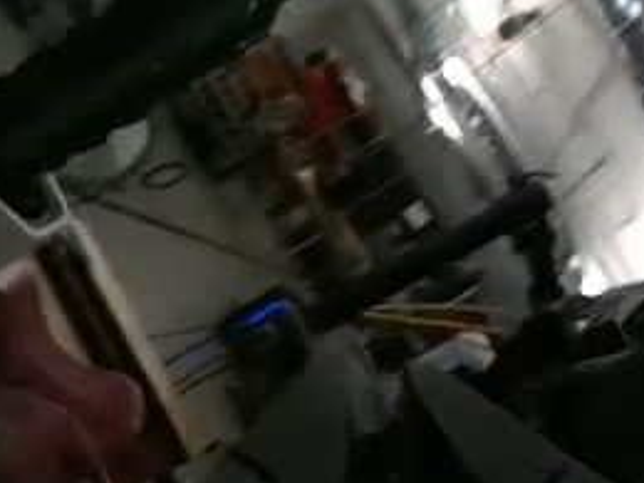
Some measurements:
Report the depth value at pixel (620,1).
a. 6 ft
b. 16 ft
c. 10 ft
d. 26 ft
c. 10 ft
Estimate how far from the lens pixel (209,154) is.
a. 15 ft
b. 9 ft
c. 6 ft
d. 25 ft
a. 15 ft
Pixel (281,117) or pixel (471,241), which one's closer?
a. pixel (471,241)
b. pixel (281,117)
a. pixel (471,241)
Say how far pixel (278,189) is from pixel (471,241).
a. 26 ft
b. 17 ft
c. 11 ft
c. 11 ft
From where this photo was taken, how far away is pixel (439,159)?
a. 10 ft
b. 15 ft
b. 15 ft
